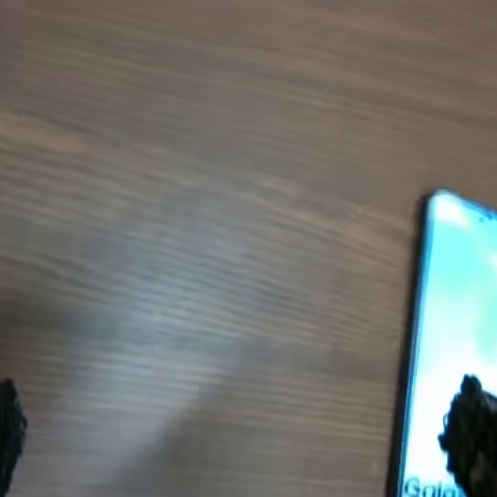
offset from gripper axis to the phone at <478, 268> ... Right: 12.1 centimeters, then down: 3.7 centimeters.
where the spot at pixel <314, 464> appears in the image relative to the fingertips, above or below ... Below.
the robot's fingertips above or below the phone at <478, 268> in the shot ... Below.
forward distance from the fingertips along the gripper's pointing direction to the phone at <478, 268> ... 13.1 centimeters.
